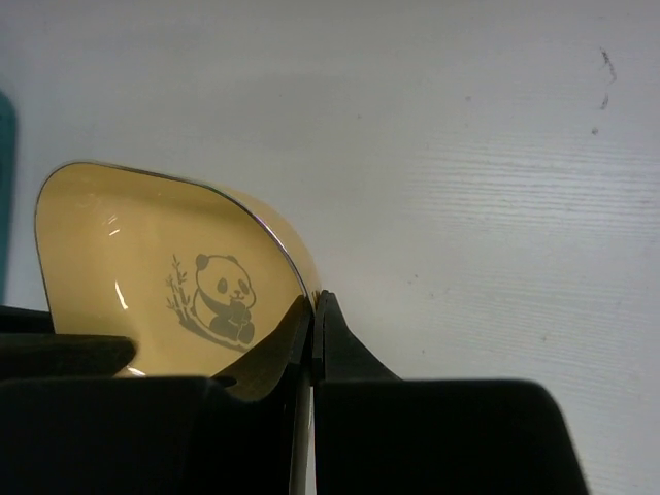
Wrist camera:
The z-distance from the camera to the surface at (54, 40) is 438 mm.
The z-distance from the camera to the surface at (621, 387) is 279 mm.
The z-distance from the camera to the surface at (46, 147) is 434 mm.
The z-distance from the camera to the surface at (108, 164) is 411 mm.
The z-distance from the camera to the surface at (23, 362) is 175 mm.
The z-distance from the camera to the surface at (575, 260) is 290 mm.
